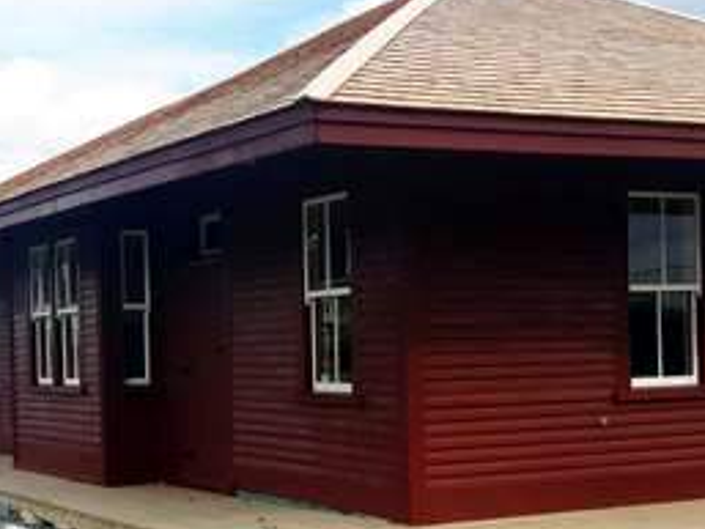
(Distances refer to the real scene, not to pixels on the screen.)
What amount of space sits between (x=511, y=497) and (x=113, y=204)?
16.2ft

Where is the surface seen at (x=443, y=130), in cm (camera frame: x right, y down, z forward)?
(52, -77, 770)

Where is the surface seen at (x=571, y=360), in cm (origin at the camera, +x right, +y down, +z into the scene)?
(149, 65, 896)

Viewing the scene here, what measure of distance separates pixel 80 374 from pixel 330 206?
162 inches

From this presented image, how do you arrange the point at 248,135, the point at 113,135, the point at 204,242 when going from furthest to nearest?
the point at 113,135 → the point at 204,242 → the point at 248,135

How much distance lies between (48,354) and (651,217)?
6666 mm

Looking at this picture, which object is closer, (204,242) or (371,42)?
(371,42)

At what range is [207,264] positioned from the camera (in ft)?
36.6

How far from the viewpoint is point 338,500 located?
29.6 ft

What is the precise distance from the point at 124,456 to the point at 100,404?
0.52 metres

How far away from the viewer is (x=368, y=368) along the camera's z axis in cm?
872

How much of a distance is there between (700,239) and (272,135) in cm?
349

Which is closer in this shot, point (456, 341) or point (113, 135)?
point (456, 341)

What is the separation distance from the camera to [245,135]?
809cm

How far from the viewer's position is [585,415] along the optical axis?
29.5 ft

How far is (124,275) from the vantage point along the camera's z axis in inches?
469

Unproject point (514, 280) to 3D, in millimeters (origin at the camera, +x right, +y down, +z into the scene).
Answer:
(1077, 112, 8809)

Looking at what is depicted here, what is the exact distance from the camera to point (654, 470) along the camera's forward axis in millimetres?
9240

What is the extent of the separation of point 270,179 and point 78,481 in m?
4.00

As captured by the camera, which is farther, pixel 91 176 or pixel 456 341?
pixel 91 176

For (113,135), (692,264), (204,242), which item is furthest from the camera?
(113,135)

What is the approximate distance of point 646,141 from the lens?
826 centimetres

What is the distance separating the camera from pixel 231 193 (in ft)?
34.8
